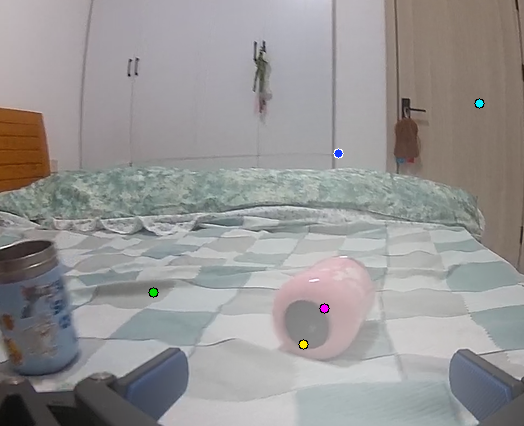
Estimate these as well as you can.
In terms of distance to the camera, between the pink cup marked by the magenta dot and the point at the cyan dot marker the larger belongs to the point at the cyan dot marker.
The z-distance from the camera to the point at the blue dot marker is 2.3 metres.
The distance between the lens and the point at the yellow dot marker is 0.3 metres.
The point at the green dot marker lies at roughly 0.6 metres from the camera.
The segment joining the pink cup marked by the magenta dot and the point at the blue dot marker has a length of 2.0 metres.
